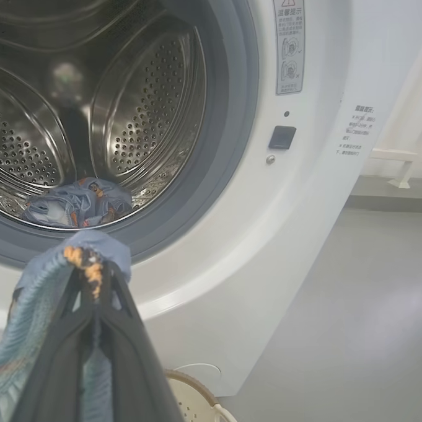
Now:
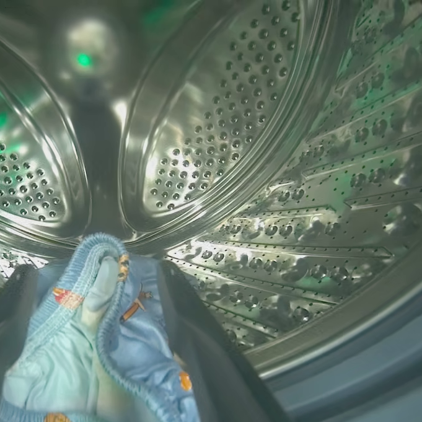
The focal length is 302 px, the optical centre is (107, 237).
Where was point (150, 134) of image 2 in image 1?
[105, 123]
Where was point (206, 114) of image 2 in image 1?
[138, 109]
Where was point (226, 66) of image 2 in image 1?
[145, 80]
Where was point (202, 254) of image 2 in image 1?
[146, 193]
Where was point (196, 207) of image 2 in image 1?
[142, 168]
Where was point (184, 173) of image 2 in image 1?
[130, 143]
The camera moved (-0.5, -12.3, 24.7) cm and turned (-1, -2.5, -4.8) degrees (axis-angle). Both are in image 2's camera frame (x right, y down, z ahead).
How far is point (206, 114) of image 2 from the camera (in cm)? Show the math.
Same point in image 1: (138, 109)
Lens distortion: small
Corrected for the turn = (138, 109) rotated by (1, 2.5, 4.8) degrees = (163, 106)
Disparity in x = 163 - 206 = -43 px
Pixels from centre = 163 - 107 = 56 px
Depth = (focal length × move right - pixels from centre × move ahead) / disparity = (302 × (-0.5) - 56 × 24.7) / (-43) = (-151 - 1383.2) / (-43) = -1534.2 / (-43) = 35.7 cm
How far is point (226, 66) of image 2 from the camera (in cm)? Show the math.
Same point in image 1: (145, 80)
Lens distortion: small
Corrected for the turn = (145, 80) rotated by (1, 2.5, 4.8) degrees = (172, 76)
Disparity in x = 172 - 226 = -54 px
Pixels from centre = 172 - 107 = 65 px
Depth = (focal length × move right - pixels from centre × move ahead) / disparity = (302 × (-0.5) - 65 × 24.7) / (-54) = (-151 - 1605.5) / (-54) = -1756.5 / (-54) = 32.5 cm
